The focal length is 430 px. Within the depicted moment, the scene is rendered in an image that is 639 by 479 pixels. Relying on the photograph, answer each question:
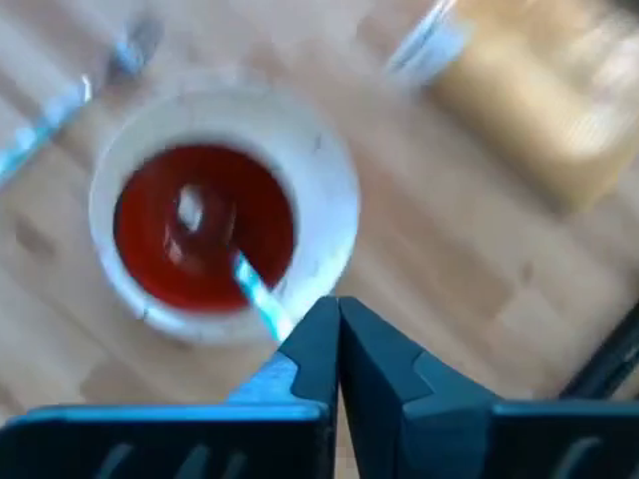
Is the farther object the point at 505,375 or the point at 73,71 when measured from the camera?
the point at 505,375

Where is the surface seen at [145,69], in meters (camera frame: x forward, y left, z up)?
(0.327, 0.134, 0.131)

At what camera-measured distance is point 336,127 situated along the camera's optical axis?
34.5 centimetres

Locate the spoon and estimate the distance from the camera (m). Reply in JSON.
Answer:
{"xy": [189, 220], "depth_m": 0.299}

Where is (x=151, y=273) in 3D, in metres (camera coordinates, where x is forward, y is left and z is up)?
(0.275, 0.109, -0.022)

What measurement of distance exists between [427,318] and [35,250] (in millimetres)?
312

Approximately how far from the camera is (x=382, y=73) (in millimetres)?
349

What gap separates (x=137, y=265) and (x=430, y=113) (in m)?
0.251

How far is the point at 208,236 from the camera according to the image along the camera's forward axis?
1.001 ft

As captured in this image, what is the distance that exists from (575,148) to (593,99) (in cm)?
3.9

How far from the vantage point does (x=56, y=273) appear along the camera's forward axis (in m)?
0.321

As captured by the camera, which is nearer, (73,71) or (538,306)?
(73,71)

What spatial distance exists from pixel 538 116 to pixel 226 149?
0.233 m

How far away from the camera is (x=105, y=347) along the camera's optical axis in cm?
32.7

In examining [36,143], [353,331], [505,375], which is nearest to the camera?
[353,331]

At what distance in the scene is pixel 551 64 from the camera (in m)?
0.333

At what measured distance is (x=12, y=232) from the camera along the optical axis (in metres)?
0.317

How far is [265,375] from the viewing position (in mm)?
65
